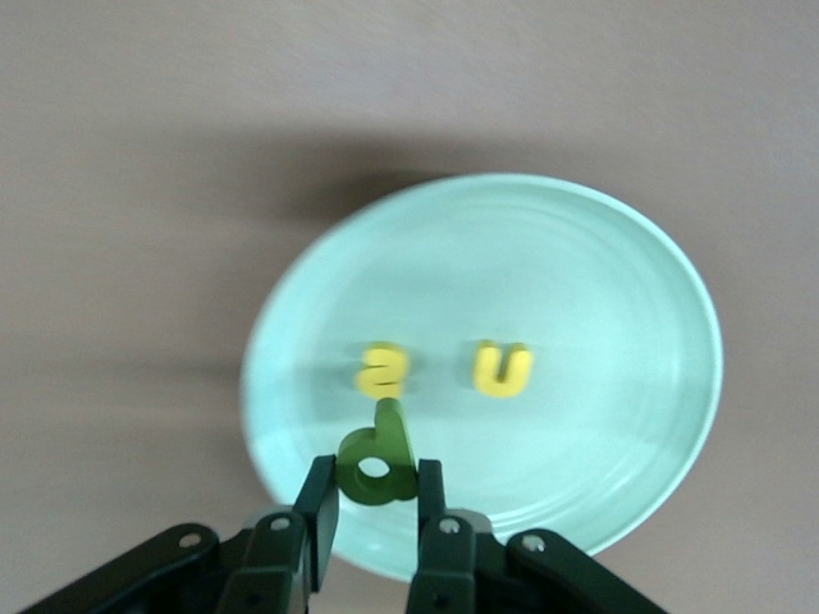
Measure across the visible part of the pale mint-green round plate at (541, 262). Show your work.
Actual size ≈ 19.4 cm
Edge pixels: (260, 313), (718, 391)
Apparent size = √((718 − 260)² + (391 − 313)²) = 465 px
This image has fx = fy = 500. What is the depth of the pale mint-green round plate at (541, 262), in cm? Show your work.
Distance from the camera = focal length × actual size ÷ apparent size = 500 × 19.4 ÷ 465 = 20.9 cm
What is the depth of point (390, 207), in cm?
17.9
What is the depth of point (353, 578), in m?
0.275
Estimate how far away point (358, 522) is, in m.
0.239
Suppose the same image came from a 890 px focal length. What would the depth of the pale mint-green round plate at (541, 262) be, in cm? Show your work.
Distance from the camera = focal length × actual size ÷ apparent size = 890 × 19.4 ÷ 465 = 37.1 cm
